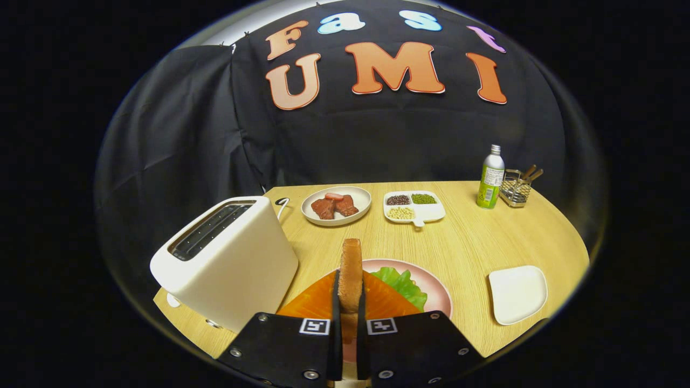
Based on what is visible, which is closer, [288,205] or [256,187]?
[288,205]

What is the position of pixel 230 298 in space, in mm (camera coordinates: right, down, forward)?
(-132, 123, 132)

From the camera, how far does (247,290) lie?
0.163m

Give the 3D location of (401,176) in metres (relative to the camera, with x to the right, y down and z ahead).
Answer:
(0.230, -0.126, 0.755)

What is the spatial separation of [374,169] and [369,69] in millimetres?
521

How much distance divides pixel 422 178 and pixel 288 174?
28.44 inches

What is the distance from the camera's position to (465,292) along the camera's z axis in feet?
0.655

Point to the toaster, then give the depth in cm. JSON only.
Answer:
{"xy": [226, 258], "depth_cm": 14.5}

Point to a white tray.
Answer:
(517, 293)

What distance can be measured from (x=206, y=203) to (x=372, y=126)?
925 mm

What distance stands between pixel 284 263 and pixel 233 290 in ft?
0.397

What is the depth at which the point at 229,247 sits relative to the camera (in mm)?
153

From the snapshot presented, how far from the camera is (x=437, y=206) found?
445mm

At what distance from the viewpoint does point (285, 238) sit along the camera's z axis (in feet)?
0.905

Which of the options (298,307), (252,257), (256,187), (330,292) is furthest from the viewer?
(256,187)

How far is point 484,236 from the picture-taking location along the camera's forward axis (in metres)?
0.310

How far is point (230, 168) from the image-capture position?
0.790 m

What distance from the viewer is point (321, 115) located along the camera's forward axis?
2.312 feet

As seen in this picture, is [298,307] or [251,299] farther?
[251,299]
